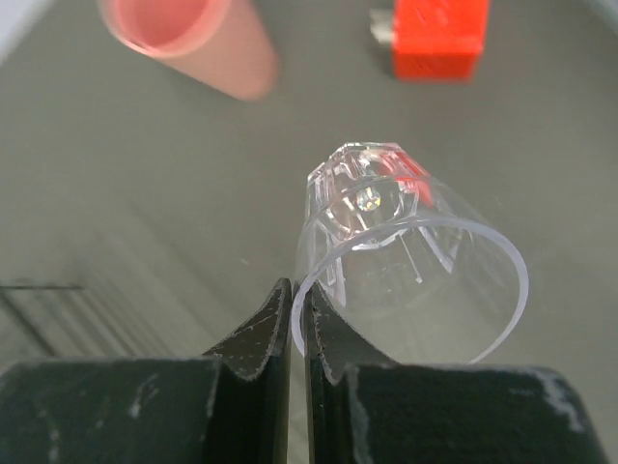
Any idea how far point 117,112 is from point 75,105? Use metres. 0.057 m.
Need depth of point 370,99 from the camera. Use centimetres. 33.0 cm.
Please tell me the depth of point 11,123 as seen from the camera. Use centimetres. 43.8 cm.
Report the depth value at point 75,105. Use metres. 0.414 m.
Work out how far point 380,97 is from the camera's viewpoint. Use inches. 12.9 in.
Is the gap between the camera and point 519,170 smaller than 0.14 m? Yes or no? No.
